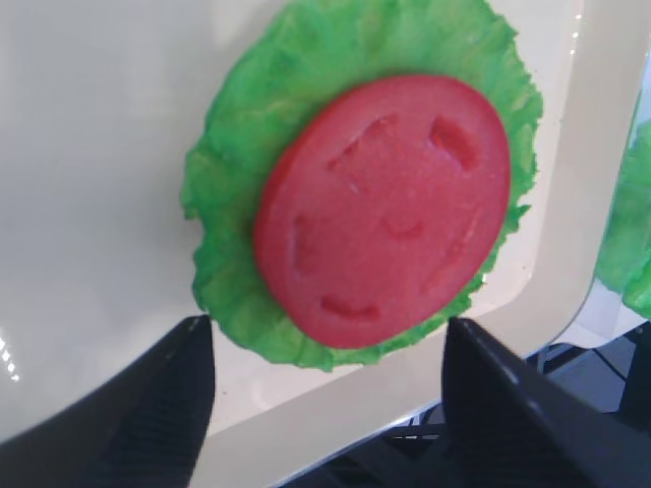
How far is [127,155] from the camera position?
0.127 meters

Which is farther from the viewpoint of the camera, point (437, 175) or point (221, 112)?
point (437, 175)

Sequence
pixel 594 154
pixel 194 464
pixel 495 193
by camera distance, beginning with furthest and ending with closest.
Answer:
1. pixel 594 154
2. pixel 495 193
3. pixel 194 464

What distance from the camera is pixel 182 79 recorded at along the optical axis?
0.126 metres

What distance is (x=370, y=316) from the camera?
148mm

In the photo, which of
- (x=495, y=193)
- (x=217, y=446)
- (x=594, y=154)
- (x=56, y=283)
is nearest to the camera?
(x=56, y=283)

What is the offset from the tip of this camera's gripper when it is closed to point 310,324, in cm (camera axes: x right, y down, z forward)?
(-0.6, 0.1, 1.8)

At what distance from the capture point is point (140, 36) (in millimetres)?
118

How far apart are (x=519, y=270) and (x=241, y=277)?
15.5 cm

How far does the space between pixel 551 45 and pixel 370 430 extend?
0.522ft

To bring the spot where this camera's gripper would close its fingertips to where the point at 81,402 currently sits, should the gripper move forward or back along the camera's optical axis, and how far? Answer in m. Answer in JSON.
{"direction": "back", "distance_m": 0.040}

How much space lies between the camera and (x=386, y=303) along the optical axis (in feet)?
0.488

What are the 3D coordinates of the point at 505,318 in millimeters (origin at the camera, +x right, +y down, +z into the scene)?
(84, 46, 236)

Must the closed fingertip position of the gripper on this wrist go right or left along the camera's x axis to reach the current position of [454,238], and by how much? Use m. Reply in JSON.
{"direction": "right", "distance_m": 0.038}

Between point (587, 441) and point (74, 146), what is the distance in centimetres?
11.9

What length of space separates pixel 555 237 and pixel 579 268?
0.017m

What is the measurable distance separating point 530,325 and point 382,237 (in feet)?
0.431

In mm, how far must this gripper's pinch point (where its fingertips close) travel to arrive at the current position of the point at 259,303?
27

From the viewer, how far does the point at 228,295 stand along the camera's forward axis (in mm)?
132

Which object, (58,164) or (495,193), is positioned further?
(495,193)

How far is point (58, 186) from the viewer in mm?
122

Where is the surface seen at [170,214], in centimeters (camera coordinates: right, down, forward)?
(-4.3, -0.2, 13.8)

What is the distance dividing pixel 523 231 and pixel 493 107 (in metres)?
0.100

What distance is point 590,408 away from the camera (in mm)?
79

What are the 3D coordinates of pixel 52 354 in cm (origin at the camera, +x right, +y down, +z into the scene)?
(-7.5, 3.6, 13.8)

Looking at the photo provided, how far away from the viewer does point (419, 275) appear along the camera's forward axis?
151 mm

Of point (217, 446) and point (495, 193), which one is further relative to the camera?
point (217, 446)
